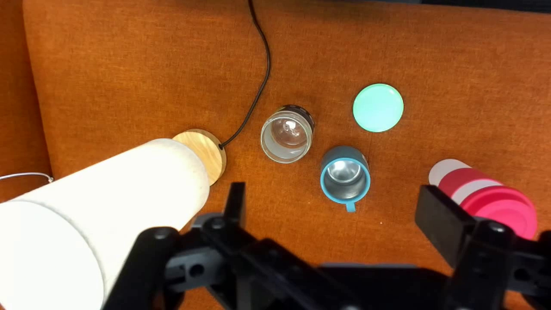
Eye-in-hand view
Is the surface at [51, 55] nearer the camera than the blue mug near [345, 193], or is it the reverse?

The blue mug near [345, 193]

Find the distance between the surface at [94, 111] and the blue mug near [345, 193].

566 millimeters

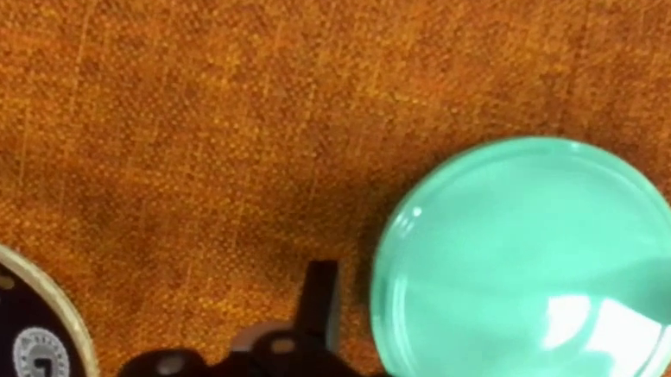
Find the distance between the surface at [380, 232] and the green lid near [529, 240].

40 millimeters

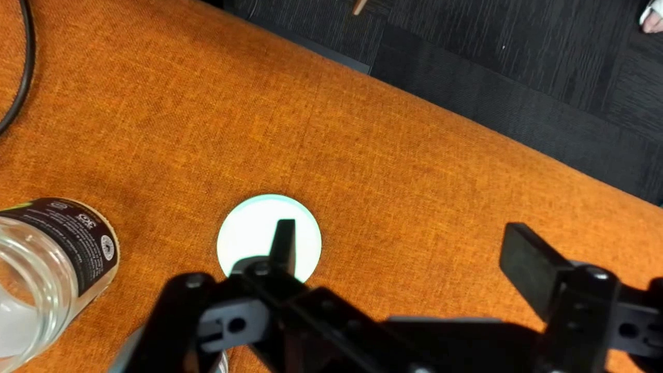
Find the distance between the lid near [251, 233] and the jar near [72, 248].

122 millimeters

